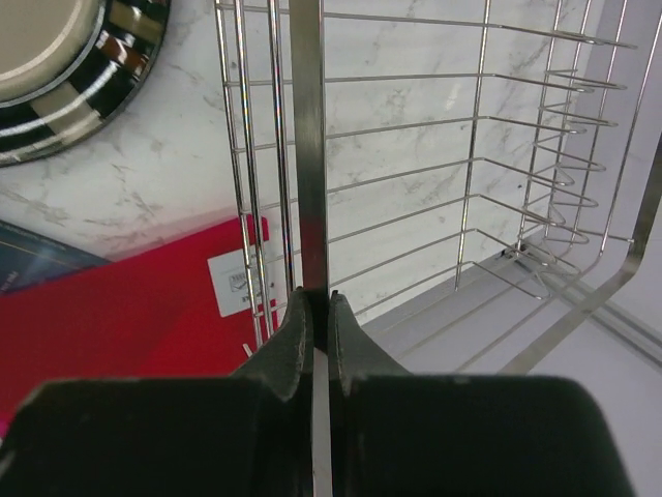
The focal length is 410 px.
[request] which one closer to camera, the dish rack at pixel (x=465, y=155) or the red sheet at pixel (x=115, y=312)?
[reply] The red sheet.
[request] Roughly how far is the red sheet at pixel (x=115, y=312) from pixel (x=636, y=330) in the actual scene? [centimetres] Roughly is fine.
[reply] 61 centimetres.
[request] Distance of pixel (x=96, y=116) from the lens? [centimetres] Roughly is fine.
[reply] 23 centimetres.
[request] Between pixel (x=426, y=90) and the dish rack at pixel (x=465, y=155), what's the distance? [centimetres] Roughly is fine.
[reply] 10 centimetres.
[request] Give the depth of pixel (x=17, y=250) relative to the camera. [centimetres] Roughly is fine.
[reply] 26 centimetres.
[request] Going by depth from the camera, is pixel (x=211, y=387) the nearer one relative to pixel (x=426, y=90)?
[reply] Yes.
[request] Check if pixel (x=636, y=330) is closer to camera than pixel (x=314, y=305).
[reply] No.
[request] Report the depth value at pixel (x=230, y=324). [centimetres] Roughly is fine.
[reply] 38 centimetres.
